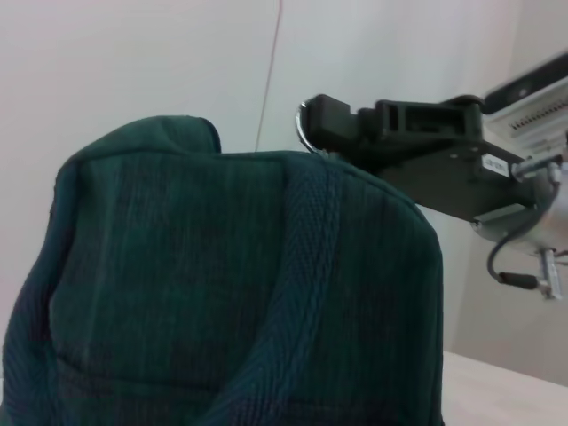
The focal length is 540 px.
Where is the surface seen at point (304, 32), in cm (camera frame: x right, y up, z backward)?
(3.2, 22.4, -66.3)

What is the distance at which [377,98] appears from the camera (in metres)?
0.849

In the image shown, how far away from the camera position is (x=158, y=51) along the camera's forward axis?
49.3cm

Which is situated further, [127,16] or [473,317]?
[473,317]

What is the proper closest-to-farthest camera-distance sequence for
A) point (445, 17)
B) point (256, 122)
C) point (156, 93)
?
point (156, 93) < point (256, 122) < point (445, 17)

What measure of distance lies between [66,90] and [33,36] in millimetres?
46

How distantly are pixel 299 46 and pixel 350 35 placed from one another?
0.397 feet

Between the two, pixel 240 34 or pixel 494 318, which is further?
pixel 494 318

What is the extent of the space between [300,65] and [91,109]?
301 mm

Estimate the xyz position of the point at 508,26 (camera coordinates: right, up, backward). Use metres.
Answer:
(0.560, 0.463, -1.332)

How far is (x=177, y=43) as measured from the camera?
50.9cm

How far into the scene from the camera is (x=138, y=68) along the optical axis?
18.86 inches

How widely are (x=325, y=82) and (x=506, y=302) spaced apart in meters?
0.951

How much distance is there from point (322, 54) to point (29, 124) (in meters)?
0.405

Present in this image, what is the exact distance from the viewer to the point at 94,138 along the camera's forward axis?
0.457m

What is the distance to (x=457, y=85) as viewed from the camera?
1.121 meters

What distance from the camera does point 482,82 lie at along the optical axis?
1249 mm

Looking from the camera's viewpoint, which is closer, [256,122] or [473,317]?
[256,122]

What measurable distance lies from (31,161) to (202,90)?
0.191m

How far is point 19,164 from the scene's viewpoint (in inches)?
16.14

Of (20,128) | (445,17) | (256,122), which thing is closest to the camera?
(20,128)

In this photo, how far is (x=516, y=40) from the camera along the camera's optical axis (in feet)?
4.677

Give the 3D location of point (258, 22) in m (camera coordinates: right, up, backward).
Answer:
(-0.022, 0.211, -0.593)
